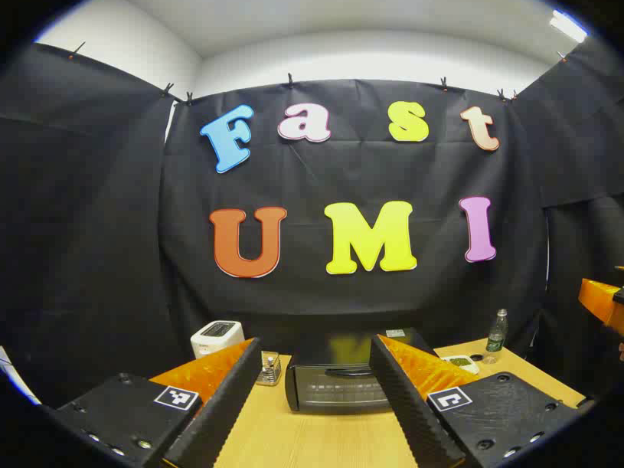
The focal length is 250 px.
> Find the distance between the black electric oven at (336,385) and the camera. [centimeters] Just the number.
40.5
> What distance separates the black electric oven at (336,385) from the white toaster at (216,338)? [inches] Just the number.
14.4
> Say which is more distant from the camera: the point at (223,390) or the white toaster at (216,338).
white toaster at (216,338)
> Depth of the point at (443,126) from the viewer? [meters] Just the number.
0.867
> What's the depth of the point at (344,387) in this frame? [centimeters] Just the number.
40.4
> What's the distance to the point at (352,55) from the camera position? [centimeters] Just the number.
99.7
